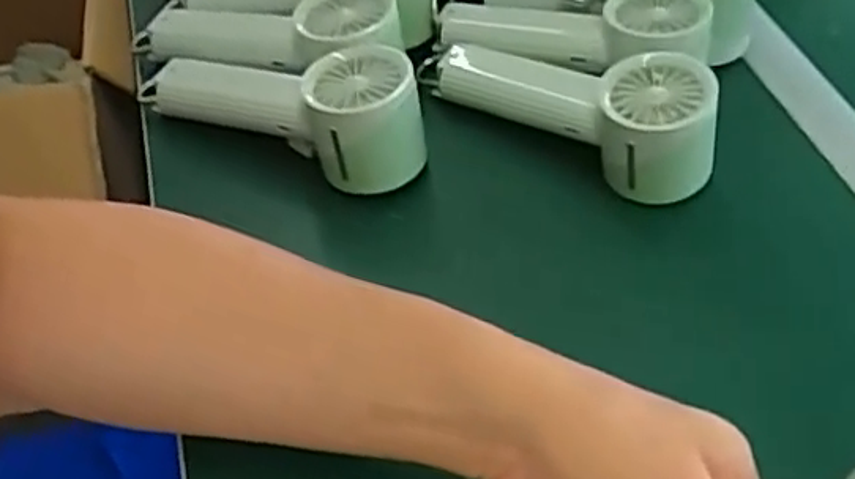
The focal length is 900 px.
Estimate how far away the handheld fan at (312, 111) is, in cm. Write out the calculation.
Edges: (138, 100), (416, 80)
Actual span ≈ 16.3 cm
Span in pixels = √((416 − 138)² + (100 − 80)²) = 279 px
Depth = focal length × actual span ÷ span in pixels = 900 × 16.3 ÷ 279 = 52.6 cm
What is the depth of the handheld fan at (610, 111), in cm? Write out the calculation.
Edges: (417, 79), (718, 91)
Actual span ≈ 17.9 cm
Span in pixels = √((718 − 417)² + (91 − 79)²) = 301 px
Depth = focal length × actual span ÷ span in pixels = 900 × 17.9 ÷ 301 = 53.5 cm
